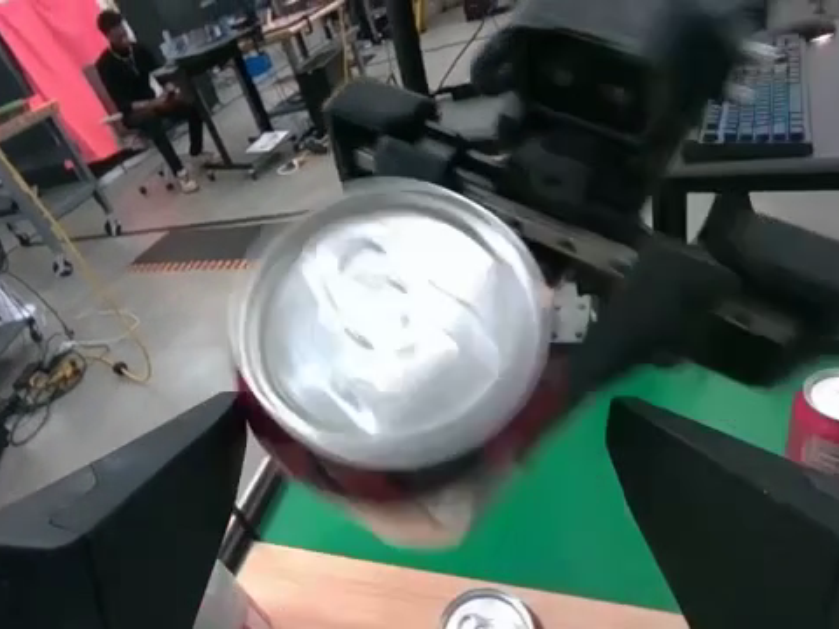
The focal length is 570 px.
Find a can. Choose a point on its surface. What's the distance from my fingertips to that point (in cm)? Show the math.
Where the fingertips would meet: pixel (429, 419), depth: about 11.0 cm
Can: pixel (390, 331), depth: about 10.4 cm
Ahead = object depth - fingertip depth = 10.4 - 11.0 = -0.6 cm
Right of the fingertips: about -0.8 cm
Down from the fingertips: about -1.7 cm
Total distance = sqrt(ahead^2 + right^2 + down^2) = sqrt((-0.6)^2 + (-0.8)^2 + (-1.7)^2) = 2.0 cm
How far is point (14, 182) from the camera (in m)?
3.645
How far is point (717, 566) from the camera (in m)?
0.077
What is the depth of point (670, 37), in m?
0.146
